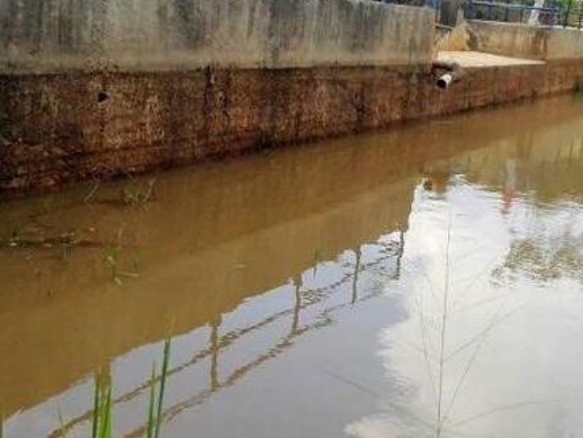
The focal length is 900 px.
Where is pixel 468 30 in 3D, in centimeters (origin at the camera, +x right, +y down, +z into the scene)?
(379, -403, 1929)

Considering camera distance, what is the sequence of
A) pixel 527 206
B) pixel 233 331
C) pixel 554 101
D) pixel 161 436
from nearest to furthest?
pixel 161 436 < pixel 233 331 < pixel 527 206 < pixel 554 101

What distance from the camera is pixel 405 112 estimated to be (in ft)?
39.4

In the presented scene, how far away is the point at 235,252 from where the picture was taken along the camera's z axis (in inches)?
219

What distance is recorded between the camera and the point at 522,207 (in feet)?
25.8

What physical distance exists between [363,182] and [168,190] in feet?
6.99

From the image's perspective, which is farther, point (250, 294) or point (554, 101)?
point (554, 101)

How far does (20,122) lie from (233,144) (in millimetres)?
2716

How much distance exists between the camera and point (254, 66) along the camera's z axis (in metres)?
8.30

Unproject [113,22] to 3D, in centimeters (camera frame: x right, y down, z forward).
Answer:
(-130, -142, 646)

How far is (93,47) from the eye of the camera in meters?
6.33

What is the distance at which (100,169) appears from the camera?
258 inches

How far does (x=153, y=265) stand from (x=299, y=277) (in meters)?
0.85

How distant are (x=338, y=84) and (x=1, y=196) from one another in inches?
202

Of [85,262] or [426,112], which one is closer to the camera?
[85,262]

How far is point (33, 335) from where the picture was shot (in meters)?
3.90

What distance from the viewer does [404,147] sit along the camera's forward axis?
10.4m

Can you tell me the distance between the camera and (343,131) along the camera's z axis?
10371 millimetres

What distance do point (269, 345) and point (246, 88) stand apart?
14.7 feet

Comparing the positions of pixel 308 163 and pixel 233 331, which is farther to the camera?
pixel 308 163

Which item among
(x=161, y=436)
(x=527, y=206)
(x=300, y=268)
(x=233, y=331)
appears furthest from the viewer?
(x=527, y=206)

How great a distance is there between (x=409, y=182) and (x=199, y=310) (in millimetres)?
4323

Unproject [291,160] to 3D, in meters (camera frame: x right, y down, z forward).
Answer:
(0.00, -0.56, 8.64)
